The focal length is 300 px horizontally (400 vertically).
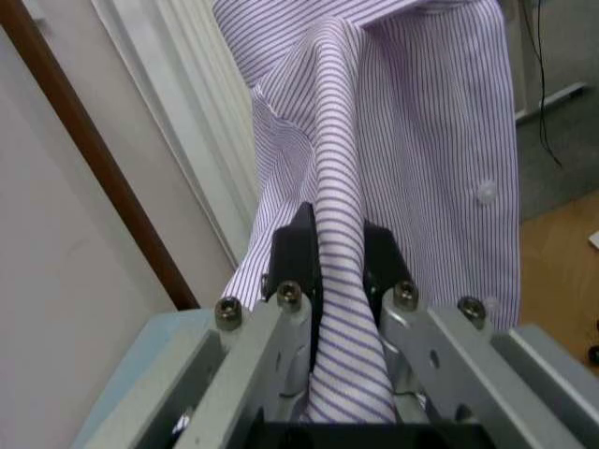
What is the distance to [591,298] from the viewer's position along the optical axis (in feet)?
3.310

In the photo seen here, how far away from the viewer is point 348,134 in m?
0.136

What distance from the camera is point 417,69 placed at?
0.599 feet

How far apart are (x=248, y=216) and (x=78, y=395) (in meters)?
0.717

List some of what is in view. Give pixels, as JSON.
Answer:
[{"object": "tiny white button", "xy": [484, 191]}]

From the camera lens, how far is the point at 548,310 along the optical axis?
103.9 centimetres

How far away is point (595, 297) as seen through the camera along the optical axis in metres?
1.006

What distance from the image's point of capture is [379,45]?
7.03 inches

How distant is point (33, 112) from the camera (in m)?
0.633

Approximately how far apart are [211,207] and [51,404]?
693mm

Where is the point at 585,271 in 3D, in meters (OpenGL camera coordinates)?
(1.032, -0.124, -1.073)

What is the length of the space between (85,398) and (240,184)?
2.348 feet

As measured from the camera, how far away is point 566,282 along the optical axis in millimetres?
1077

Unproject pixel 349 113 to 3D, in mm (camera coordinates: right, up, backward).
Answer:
(24, 39, -140)
